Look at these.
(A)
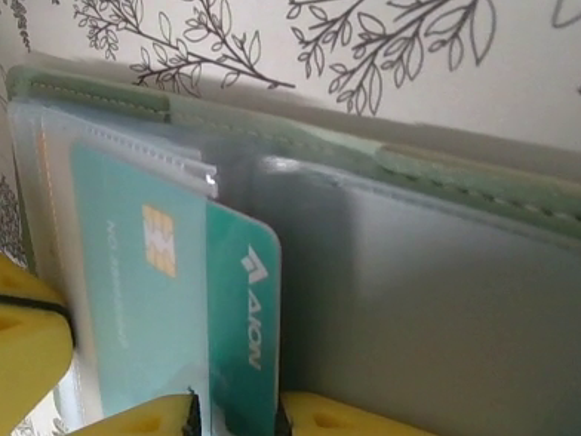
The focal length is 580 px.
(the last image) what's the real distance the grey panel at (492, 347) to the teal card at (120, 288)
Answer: That's roughly 6.6 centimeters.
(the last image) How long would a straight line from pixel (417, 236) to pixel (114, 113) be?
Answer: roughly 6.5 centimeters
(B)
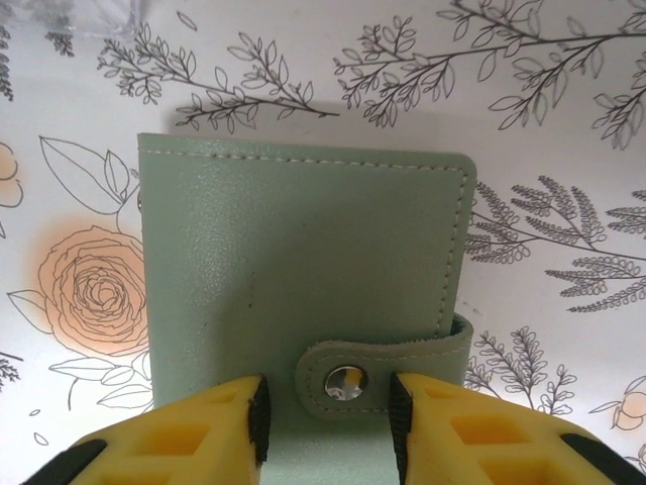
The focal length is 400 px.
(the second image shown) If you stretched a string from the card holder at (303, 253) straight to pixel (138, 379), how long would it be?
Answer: It's about 7.2 centimeters.
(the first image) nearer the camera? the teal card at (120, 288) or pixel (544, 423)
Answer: Going with pixel (544, 423).
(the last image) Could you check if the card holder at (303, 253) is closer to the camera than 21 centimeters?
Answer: yes
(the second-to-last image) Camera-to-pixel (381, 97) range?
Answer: I'd estimate 7.6 centimeters.
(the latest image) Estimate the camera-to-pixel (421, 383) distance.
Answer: It's roughly 8.3 centimeters from the lens.
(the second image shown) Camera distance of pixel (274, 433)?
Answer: Estimated at 9.7 centimeters.
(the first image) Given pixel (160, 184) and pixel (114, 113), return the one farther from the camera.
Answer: Pixel (114, 113) sits farther back.
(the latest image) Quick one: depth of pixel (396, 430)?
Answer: Approximately 9.1 centimeters.
